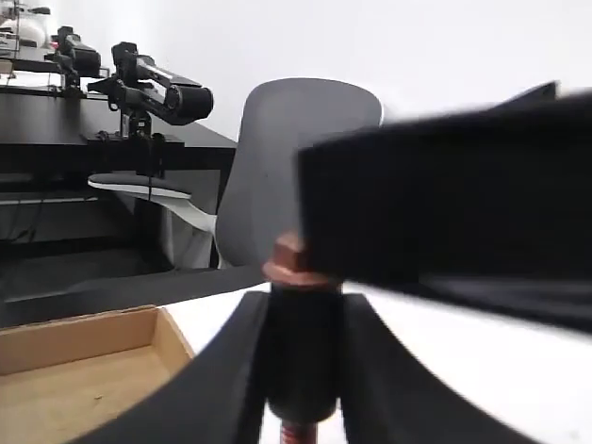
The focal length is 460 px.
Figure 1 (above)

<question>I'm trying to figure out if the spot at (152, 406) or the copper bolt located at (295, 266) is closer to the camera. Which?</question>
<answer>The spot at (152, 406) is closer.</answer>
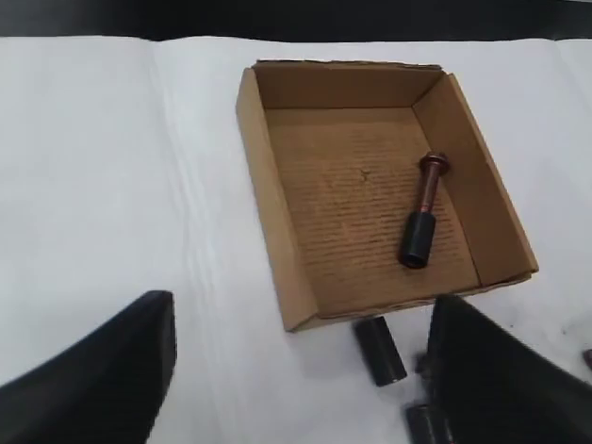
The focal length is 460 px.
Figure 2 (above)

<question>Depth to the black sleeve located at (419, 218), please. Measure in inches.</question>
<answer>Maybe 11.8 inches.</answer>
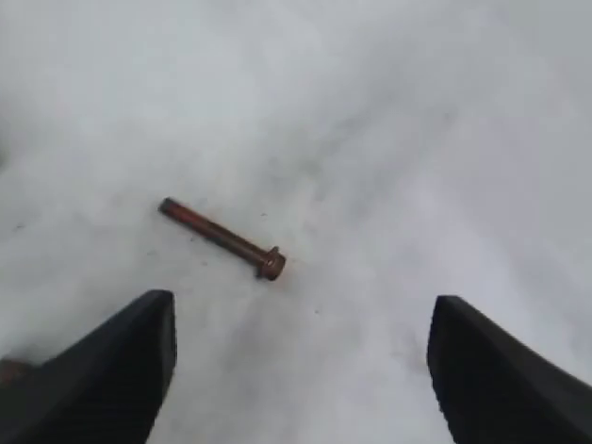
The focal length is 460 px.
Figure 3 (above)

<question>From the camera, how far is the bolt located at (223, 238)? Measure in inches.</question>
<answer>9.9 inches.</answer>
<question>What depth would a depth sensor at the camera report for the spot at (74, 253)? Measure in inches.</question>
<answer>Its depth is about 8.8 inches.</answer>
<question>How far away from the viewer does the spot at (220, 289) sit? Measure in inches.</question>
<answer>9.8 inches, roughly.</answer>
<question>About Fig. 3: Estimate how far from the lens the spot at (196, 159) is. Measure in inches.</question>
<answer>The spot at (196, 159) sits about 10.4 inches away.</answer>
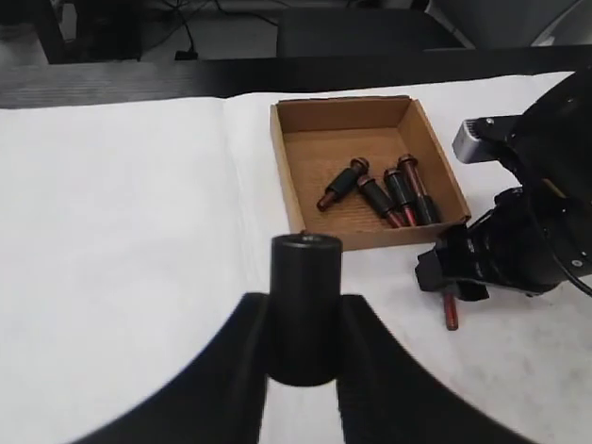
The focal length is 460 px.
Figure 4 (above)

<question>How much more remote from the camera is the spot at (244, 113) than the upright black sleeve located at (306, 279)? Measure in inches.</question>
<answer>Estimated 15.1 inches.</answer>
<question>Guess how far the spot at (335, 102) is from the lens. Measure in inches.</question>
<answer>About 18.4 inches.</answer>
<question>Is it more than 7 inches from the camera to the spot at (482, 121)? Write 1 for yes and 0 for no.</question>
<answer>1</answer>
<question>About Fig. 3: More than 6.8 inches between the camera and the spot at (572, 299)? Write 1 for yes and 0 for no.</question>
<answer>1</answer>
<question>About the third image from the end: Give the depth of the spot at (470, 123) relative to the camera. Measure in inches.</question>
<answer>About 12.3 inches.</answer>
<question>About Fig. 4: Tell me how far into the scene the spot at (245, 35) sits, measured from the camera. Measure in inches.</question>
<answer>68.8 inches from the camera.</answer>
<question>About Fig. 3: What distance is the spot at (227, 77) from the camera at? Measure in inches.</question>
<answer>11.4 inches, roughly.</answer>
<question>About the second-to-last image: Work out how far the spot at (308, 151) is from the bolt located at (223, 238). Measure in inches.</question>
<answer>My estimate is 3.4 inches.</answer>
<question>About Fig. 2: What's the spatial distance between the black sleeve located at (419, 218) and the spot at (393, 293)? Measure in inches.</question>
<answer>Estimated: 2.0 inches.</answer>
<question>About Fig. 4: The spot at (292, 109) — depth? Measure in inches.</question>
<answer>Depth: 18.3 inches.</answer>
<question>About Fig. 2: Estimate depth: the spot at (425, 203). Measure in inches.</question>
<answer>It's about 12.1 inches away.</answer>
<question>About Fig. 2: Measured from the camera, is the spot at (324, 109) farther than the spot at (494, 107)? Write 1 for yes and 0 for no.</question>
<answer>0</answer>
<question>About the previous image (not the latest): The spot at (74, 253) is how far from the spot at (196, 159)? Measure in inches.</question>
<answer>Roughly 3.2 inches in a straight line.</answer>
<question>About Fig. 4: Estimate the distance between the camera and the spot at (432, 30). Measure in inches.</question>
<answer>Estimated at 46.2 inches.</answer>
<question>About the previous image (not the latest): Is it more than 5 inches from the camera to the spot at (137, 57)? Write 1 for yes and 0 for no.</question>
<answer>1</answer>
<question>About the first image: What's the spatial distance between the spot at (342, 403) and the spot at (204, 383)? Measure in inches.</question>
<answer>1.7 inches or so.</answer>
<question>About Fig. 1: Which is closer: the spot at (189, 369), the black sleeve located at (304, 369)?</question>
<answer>That would be the spot at (189, 369).</answer>
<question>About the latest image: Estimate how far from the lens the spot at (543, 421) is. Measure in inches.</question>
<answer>The depth is 13.9 inches.</answer>
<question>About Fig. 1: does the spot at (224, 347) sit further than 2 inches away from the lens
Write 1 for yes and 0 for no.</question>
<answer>1</answer>
